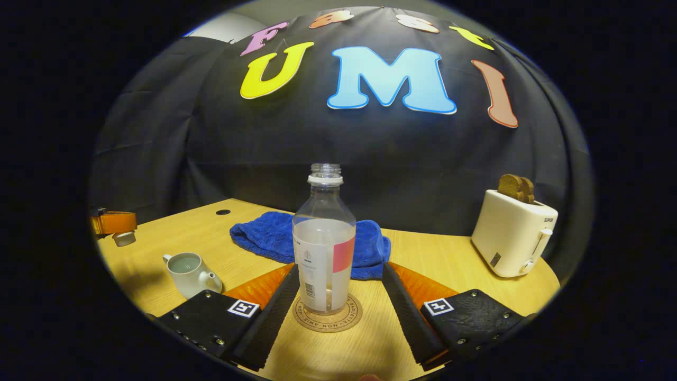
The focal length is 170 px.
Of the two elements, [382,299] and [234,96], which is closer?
[382,299]

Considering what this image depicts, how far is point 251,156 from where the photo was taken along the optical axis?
0.57 m

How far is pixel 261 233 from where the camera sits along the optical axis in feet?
1.10

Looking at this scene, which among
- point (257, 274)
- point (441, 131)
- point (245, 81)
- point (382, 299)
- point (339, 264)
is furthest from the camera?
point (245, 81)

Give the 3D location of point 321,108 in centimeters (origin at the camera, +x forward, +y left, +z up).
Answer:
(45.5, 5.6, 30.0)

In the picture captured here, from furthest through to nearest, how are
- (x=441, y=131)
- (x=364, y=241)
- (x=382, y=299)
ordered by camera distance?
(x=441, y=131)
(x=364, y=241)
(x=382, y=299)

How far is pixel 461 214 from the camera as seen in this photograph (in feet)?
1.30

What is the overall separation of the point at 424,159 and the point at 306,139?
1.155 ft

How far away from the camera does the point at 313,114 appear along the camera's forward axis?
46.7cm

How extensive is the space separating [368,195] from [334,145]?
0.624 feet

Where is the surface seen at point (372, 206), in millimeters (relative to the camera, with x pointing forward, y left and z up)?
(479, -93, -37)

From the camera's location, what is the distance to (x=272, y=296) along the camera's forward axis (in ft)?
0.28

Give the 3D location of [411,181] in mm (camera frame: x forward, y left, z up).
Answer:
(427, -193, 41)

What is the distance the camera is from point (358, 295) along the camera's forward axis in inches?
8.36

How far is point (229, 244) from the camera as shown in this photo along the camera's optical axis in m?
0.32

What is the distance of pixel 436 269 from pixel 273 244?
1.088 feet

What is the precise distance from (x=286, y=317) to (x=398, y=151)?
18.38 inches

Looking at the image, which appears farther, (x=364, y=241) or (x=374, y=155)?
(x=374, y=155)

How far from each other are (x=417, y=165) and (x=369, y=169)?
0.13 meters

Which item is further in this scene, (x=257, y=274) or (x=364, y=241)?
(x=364, y=241)

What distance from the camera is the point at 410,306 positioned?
73mm

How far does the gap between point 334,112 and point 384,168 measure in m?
0.24

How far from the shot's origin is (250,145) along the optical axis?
566mm
